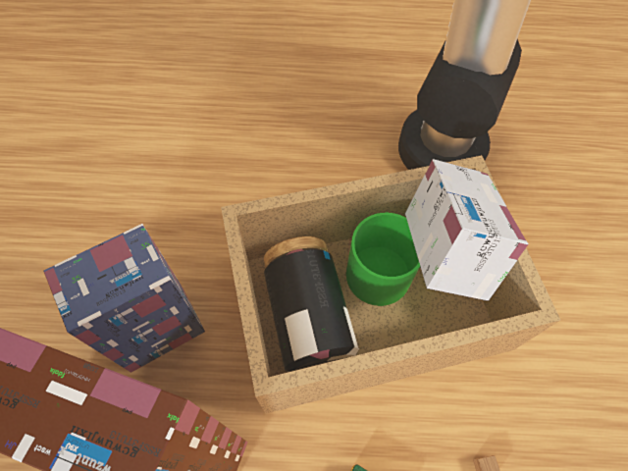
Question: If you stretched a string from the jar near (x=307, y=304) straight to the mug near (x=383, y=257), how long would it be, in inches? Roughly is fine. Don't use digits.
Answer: six inches

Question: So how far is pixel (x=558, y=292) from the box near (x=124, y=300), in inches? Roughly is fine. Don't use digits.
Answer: twenty inches

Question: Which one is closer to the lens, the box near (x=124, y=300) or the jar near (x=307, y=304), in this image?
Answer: the box

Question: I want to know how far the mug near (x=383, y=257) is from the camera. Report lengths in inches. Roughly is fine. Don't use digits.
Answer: twenty-five inches

